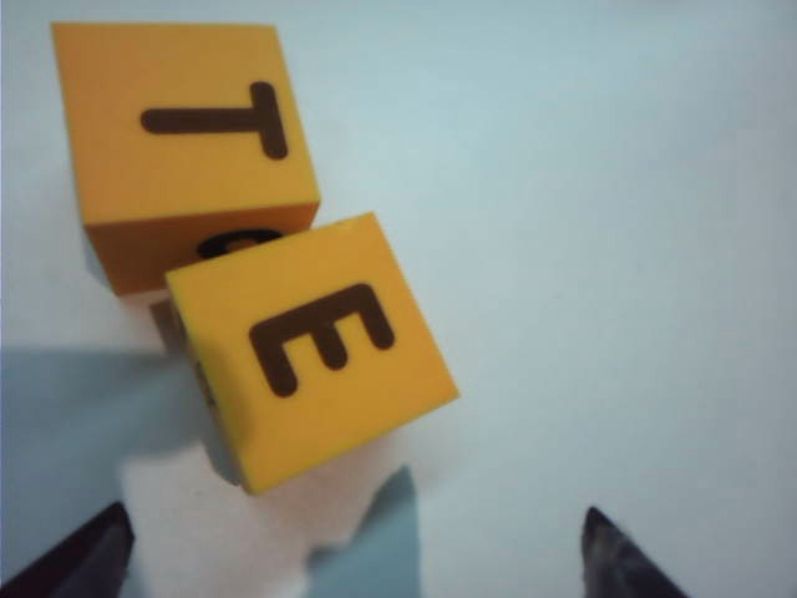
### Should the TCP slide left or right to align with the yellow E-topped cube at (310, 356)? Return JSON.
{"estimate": "left"}

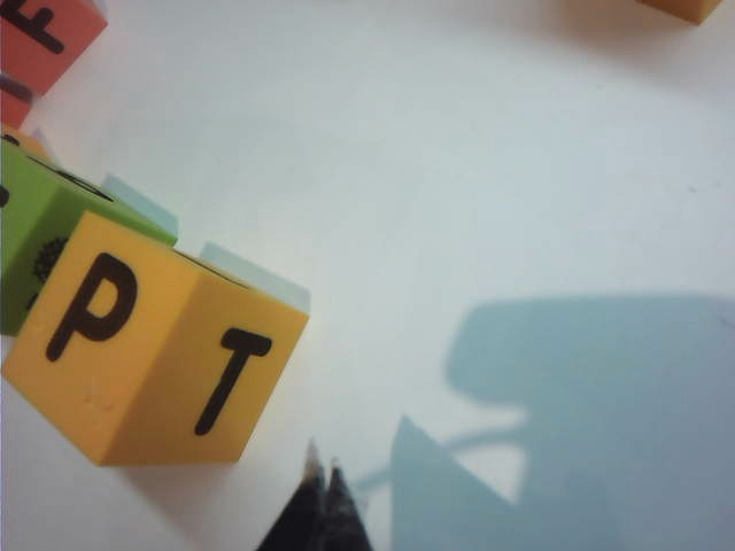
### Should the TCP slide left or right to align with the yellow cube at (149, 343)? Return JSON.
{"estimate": "left"}

